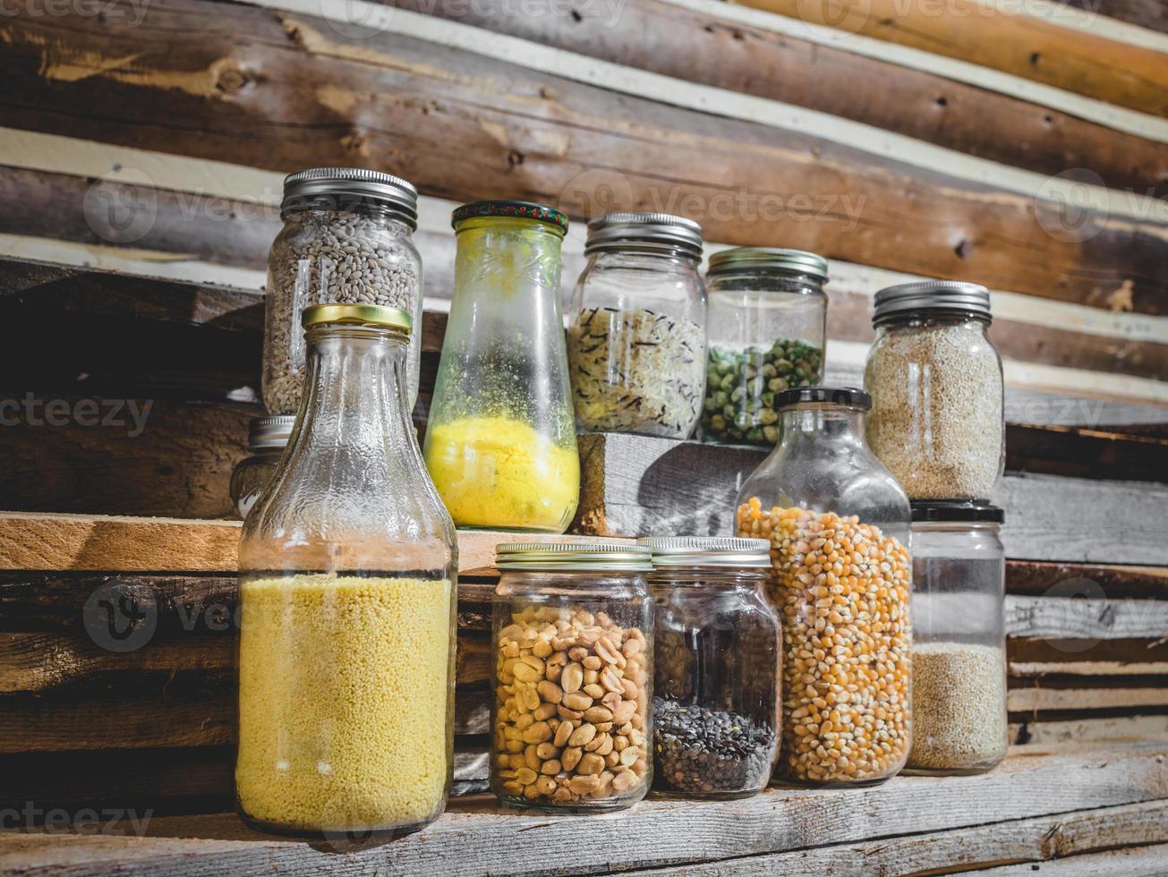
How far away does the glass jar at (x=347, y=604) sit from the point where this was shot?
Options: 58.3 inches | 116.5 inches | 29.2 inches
29.2 inches
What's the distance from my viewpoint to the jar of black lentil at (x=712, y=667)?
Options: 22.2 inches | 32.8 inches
32.8 inches
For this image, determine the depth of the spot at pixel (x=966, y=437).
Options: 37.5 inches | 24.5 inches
37.5 inches
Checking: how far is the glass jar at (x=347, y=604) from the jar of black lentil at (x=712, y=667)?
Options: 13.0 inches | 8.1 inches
8.1 inches
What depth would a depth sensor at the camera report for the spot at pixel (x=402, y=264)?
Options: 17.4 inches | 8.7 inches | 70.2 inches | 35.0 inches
35.0 inches
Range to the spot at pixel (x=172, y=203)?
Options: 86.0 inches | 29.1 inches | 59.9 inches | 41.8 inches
41.8 inches
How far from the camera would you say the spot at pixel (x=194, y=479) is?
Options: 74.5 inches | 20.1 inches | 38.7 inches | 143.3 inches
38.7 inches
